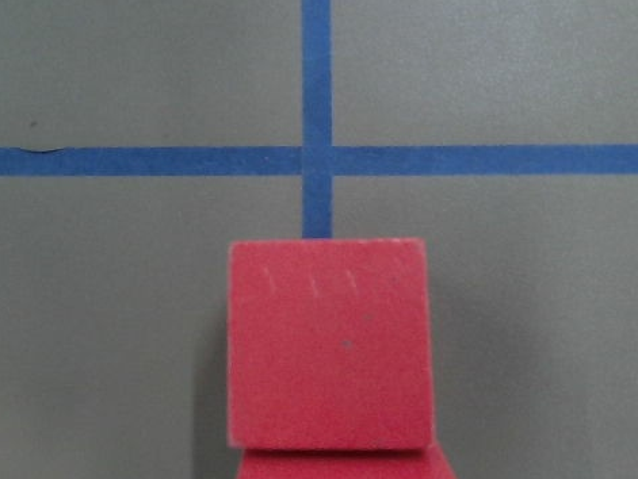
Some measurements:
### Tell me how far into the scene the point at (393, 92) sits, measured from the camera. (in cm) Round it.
21

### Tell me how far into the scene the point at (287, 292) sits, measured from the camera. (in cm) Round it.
15

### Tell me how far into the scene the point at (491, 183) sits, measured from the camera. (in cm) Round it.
21

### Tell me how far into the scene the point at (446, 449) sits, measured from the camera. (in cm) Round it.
20

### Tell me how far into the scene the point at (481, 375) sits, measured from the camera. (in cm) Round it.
20

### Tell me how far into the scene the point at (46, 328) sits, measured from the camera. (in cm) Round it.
21

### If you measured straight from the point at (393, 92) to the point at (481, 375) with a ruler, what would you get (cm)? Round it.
10

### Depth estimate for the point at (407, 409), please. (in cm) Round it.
15

